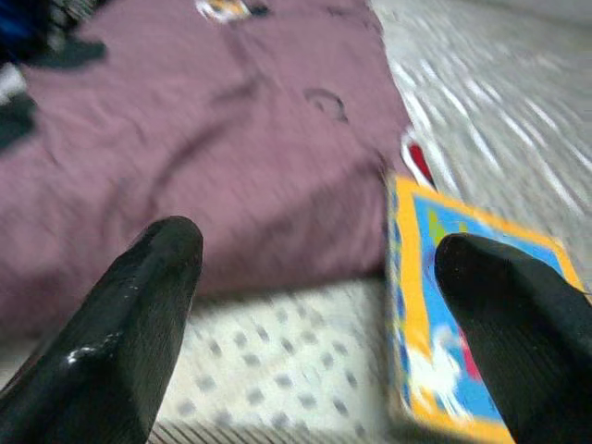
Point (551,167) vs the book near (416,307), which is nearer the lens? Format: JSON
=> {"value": "book near (416,307)"}
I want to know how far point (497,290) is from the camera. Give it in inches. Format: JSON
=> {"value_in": 3.0}
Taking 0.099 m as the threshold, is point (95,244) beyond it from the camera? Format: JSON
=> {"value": true}
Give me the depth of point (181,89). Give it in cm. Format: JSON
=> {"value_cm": 36.1}
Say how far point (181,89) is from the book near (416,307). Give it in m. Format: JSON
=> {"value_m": 0.291}
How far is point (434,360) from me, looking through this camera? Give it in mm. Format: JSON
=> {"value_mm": 196}
